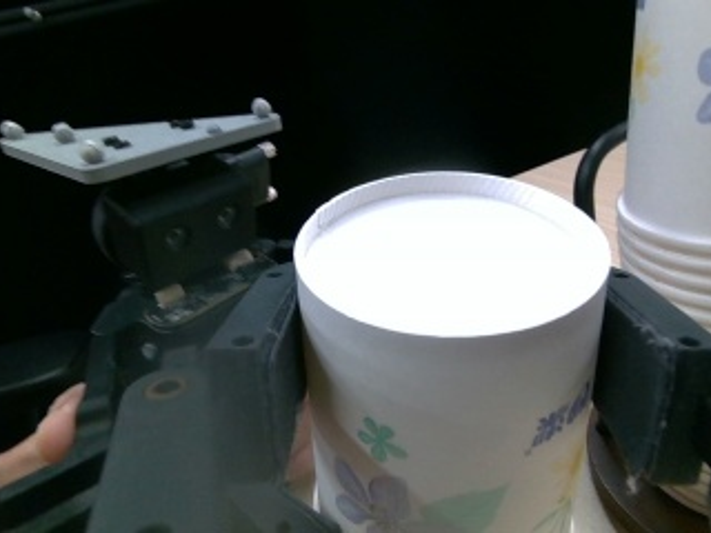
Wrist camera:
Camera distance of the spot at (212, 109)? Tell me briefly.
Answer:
Approximately 109.0 cm.
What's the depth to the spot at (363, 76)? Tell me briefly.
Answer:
About 111.5 cm from the camera.
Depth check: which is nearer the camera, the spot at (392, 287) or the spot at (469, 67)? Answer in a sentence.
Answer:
The spot at (392, 287) is the nearer one.
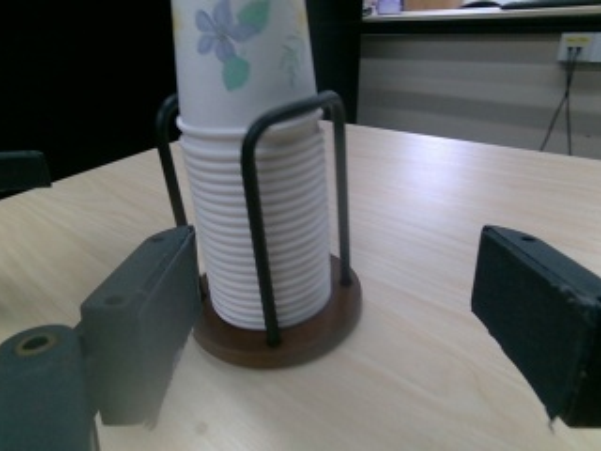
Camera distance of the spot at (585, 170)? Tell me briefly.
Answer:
Approximately 40.4 cm.
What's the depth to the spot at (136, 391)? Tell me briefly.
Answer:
About 6.9 cm from the camera.
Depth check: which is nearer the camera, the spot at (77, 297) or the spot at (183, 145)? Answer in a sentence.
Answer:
The spot at (183, 145) is the nearer one.
